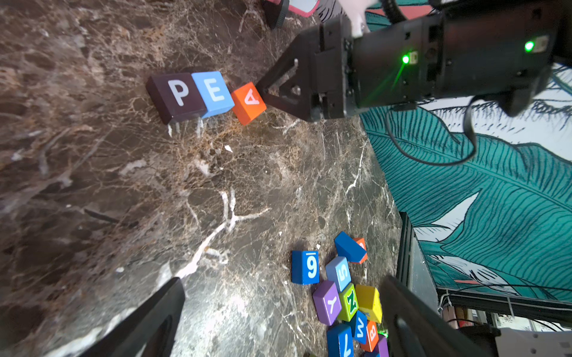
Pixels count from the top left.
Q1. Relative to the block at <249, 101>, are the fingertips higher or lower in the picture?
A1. lower

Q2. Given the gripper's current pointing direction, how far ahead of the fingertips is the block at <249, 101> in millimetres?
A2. 139

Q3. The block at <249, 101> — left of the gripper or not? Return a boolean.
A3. true

